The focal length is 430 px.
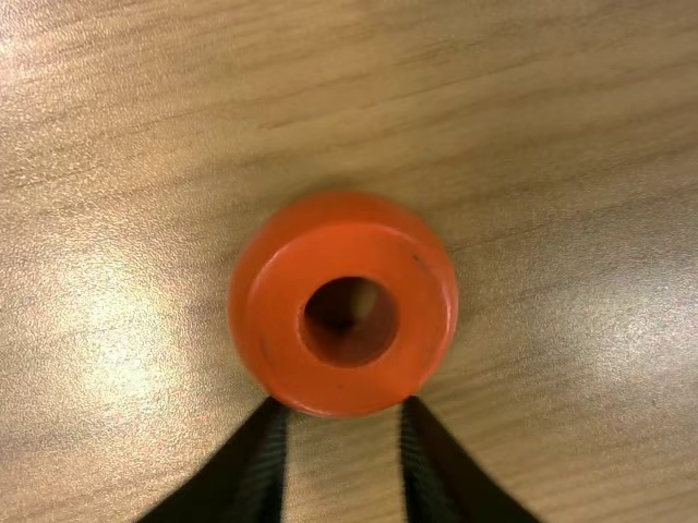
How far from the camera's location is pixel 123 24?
0.244 feet

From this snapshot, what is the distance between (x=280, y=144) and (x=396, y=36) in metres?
0.03

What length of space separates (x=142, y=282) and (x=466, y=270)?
0.07 metres

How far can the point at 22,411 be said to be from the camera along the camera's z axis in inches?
3.61

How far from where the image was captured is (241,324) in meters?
0.07

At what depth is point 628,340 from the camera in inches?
4.24

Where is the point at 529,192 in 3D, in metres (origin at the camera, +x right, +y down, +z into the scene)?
(0.041, -0.016, 0.093)

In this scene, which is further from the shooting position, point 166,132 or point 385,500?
point 385,500

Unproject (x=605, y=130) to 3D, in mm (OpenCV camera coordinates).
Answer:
(57, -29, 91)

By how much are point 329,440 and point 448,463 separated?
0.04m

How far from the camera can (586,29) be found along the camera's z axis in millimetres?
85

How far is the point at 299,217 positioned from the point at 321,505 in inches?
3.13

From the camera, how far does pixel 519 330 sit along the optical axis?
0.336 ft

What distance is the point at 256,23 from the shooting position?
3.03 inches

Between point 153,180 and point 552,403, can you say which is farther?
point 552,403

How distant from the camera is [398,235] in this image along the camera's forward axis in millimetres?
73

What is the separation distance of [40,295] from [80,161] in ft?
0.10

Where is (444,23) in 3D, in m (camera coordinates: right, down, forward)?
(0.020, -0.046, 0.081)

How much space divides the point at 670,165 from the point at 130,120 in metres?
0.12

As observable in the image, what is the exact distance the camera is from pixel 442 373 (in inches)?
4.05

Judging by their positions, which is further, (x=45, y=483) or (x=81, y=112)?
(x=45, y=483)
